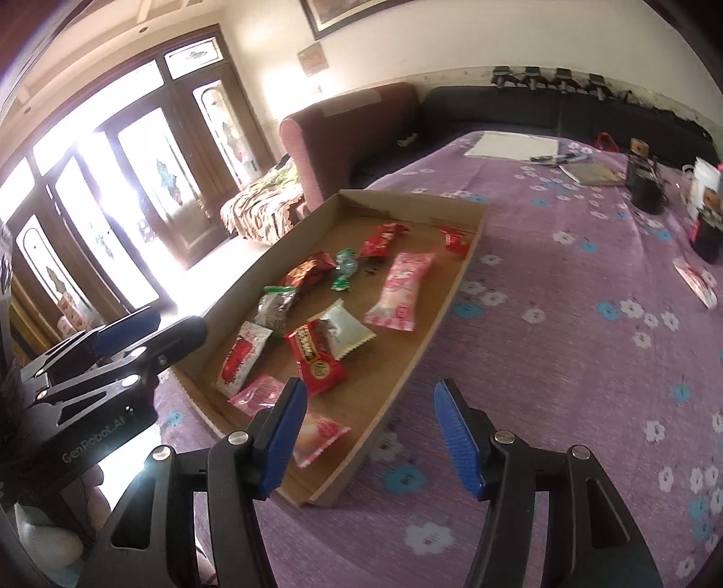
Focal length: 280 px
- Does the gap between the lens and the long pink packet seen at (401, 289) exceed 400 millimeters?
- no
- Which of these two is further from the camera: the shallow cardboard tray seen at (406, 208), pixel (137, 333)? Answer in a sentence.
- For the shallow cardboard tray seen at (406, 208) versus pixel (137, 333), the deeper object is the shallow cardboard tray seen at (406, 208).
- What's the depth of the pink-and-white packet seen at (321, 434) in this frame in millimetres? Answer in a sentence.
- The estimated depth of the pink-and-white packet seen at (321, 434) from the camera is 160 millimeters.
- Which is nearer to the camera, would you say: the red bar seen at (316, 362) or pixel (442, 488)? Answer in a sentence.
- Of the red bar seen at (316, 362) and pixel (442, 488), the shallower in depth is pixel (442, 488).
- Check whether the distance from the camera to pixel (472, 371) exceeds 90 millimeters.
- yes
